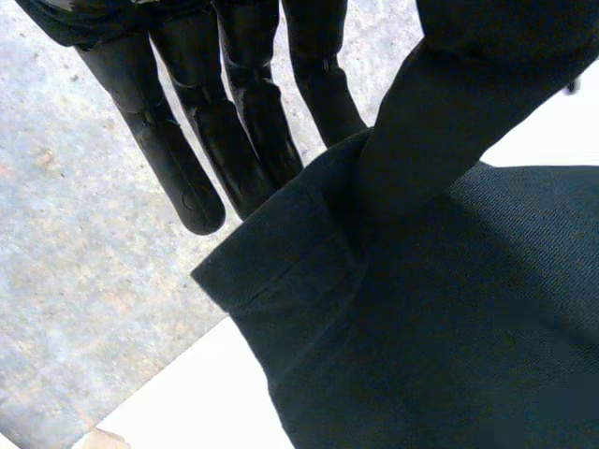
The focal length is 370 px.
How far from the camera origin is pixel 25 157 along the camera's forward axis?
1.898 ft

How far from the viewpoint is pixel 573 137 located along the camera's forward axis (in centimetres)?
51.4

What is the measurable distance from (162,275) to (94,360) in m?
0.183

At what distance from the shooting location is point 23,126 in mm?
575

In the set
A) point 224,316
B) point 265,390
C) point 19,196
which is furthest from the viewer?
point 224,316

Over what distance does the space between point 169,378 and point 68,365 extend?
17.2 cm

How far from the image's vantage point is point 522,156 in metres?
0.553

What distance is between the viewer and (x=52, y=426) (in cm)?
61.8

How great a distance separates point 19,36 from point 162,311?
19.59 inches

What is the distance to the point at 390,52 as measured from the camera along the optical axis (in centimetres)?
81.8

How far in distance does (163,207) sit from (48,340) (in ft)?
0.952

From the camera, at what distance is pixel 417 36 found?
841mm

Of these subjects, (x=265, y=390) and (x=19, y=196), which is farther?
(x=19, y=196)

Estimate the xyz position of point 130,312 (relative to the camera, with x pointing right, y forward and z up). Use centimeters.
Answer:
(-30.3, 65.2, -15.2)

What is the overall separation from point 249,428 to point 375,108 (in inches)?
26.62

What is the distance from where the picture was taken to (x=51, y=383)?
614mm

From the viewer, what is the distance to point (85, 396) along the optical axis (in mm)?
633

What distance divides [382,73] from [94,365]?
2.674ft

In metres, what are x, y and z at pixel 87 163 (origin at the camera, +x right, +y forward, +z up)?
(-0.357, 0.611, 0.108)

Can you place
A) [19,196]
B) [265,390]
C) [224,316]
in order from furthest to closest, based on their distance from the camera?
[224,316]
[19,196]
[265,390]

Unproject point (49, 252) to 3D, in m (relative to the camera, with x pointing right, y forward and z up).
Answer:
(-0.413, 0.599, -0.040)

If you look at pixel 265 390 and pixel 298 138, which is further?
pixel 298 138

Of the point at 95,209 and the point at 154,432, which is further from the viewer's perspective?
the point at 95,209
